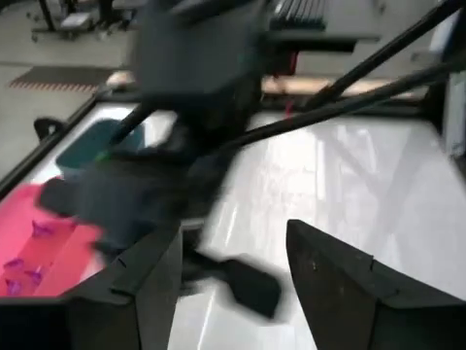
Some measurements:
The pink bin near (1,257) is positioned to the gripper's left.
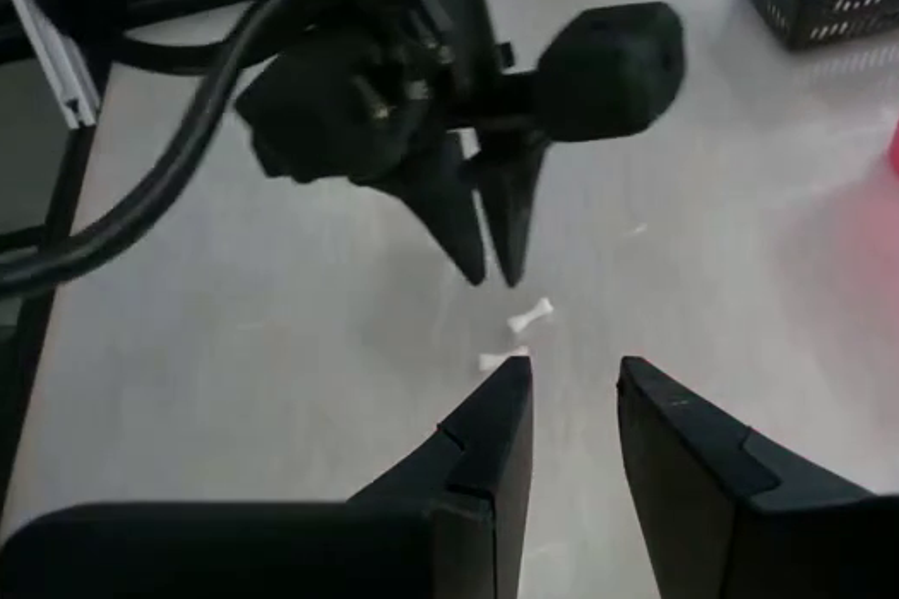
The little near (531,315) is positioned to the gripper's left.
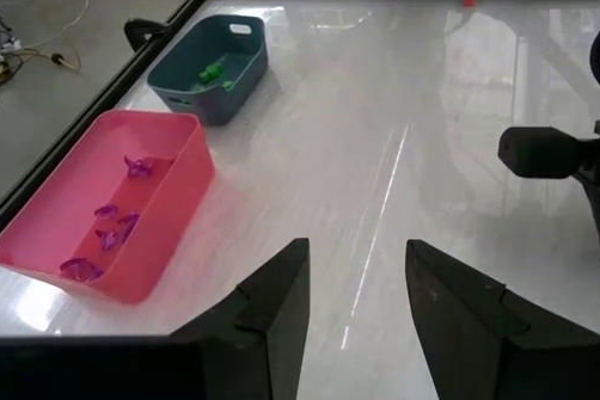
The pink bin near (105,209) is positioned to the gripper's left.
